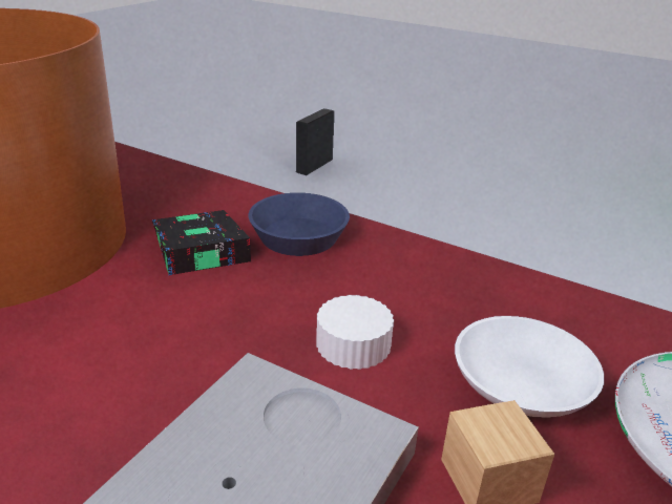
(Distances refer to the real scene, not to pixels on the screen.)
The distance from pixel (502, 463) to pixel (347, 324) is 0.16 m.
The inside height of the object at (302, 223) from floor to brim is 0.02 m.
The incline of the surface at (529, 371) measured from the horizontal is 0°.
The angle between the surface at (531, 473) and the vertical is 0°.
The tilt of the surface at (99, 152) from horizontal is 89°.
